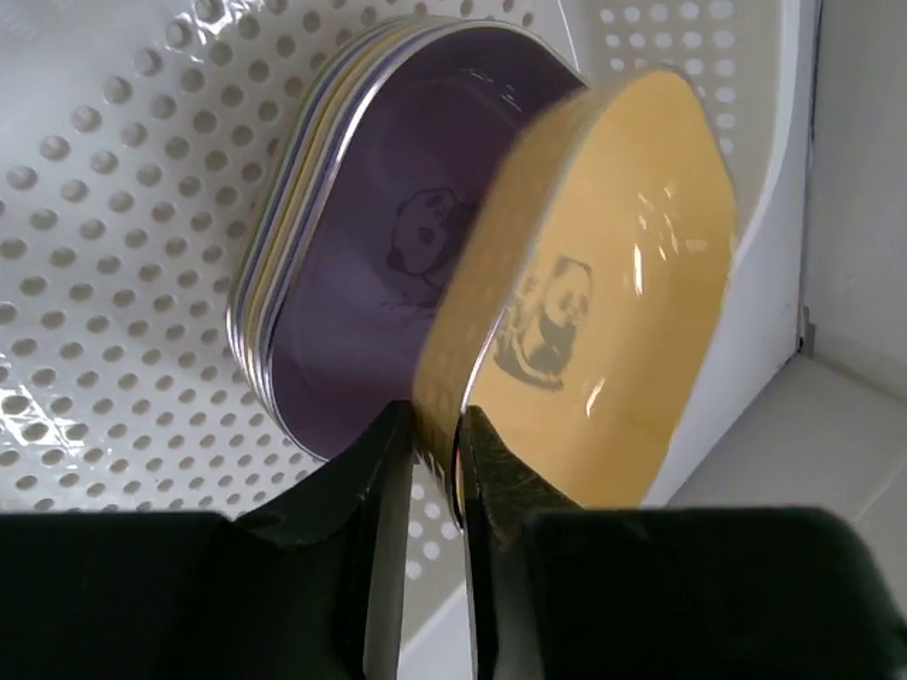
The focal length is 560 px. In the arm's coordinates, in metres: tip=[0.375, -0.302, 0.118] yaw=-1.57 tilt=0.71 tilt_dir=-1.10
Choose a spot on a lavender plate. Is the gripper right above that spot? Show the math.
Lavender plate: at (370, 284)
Going straight down, the gripper lands at: (329, 315)
Offset right in the image: about 0.018 m
Offset up in the image: about 0.006 m
Image right, in the arm's axes = (cos(yaw), sin(yaw)) = (cos(-1.57), sin(-1.57)) = (0.001, -1.000)
Image up, in the arm's axes = (-sin(yaw), cos(yaw)) = (1.000, 0.001)
Move = offset right * image right + offset up * image up = 0.018 * (0.001, -1.000) + 0.006 * (1.000, 0.001) = (0.006, -0.018) m
New position = tip + move = (0.375, -0.302) + (0.006, -0.018) = (0.381, -0.320) m
Length of the move = sqrt(0.006^2 + (-0.018)^2) = 0.019 m
Lined up (within 0.02 m)? 0.019 < 0.02, so yes
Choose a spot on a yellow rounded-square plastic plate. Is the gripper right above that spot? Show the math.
Yellow rounded-square plastic plate: at (610, 284)
Going straight down, the gripper lands at: (329, 315)
Offset right in the image: about 0.093 m
Offset up in the image: about 0.001 m
Image right, in the arm's axes = (cos(yaw), sin(yaw)) = (cos(-1.57), sin(-1.57)) = (0.001, -1.000)
Image up, in the arm's axes = (-sin(yaw), cos(yaw)) = (1.000, 0.001)
Move = offset right * image right + offset up * image up = 0.093 * (0.001, -1.000) + 0.001 * (1.000, 0.001) = (0.001, -0.093) m
New position = tip + move = (0.375, -0.302) + (0.001, -0.093) = (0.376, -0.395) m
Length of the move = sqrt(0.001^2 + (-0.093)^2) = 0.093 m
Lined up (within 0.02 m)? 0.093 >= 0.02, so no
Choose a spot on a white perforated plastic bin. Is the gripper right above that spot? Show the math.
White perforated plastic bin: at (114, 170)
Going straight down, the gripper lands at: (329, 315)
Offset right in the image: about -0.046 m
Offset up in the image: about 0.051 m
Image right, in the arm's axes = (cos(yaw), sin(yaw)) = (cos(-1.57), sin(-1.57)) = (0.001, -1.000)
Image up, in the arm's axes = (-sin(yaw), cos(yaw)) = (1.000, 0.001)
Move = offset right * image right + offset up * image up = -0.046 * (0.001, -1.000) + 0.051 * (1.000, 0.001) = (0.051, 0.046) m
New position = tip + move = (0.375, -0.302) + (0.051, 0.046) = (0.426, -0.256) m
Length of the move = sqrt(0.051^2 + 0.046^2) = 0.069 m
Lined up (within 0.02 m)? 0.069 >= 0.02, so no
